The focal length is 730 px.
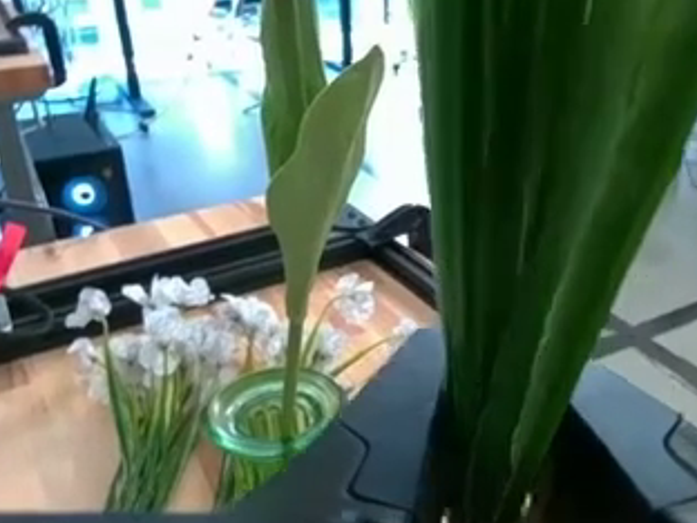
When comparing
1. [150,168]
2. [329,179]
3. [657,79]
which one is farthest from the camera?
[150,168]

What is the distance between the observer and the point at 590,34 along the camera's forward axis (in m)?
0.064

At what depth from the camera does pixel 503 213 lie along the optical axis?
2.95 inches

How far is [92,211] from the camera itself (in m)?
2.107

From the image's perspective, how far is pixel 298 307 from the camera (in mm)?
207

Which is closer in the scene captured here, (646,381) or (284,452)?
(284,452)

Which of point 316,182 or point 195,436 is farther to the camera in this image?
point 195,436

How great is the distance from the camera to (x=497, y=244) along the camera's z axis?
0.250 feet

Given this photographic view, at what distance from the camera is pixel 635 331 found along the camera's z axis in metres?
2.021

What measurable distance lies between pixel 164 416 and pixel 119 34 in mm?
3731

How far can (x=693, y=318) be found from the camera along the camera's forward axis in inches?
81.17

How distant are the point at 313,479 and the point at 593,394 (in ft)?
0.114

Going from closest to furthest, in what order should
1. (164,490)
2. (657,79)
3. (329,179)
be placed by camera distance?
(657,79) → (329,179) → (164,490)

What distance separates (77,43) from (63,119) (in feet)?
5.509

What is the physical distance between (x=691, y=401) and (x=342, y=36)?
3.608 meters

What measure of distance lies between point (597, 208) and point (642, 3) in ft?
0.062

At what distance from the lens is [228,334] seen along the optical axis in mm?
474

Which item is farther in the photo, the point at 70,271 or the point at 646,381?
the point at 646,381

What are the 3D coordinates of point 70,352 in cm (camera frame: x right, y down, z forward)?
(-18.3, 6.0, 50.7)

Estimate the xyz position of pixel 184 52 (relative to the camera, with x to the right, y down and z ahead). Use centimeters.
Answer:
(-89.8, -116.2, 412.1)

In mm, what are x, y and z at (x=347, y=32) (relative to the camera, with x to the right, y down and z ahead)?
(2, -1495, 4734)

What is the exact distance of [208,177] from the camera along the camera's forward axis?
3.224 metres

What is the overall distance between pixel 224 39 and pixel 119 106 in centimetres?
74.1
